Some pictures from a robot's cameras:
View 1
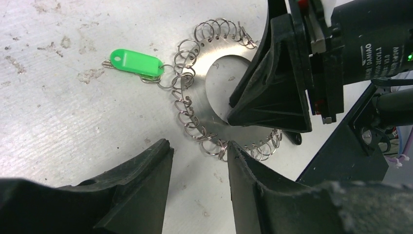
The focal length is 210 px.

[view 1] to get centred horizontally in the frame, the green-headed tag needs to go right.
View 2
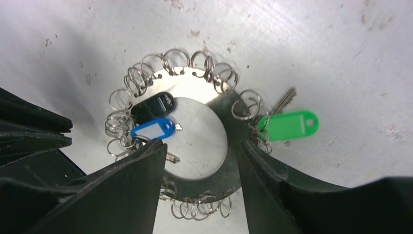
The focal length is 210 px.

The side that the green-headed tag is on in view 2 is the right.
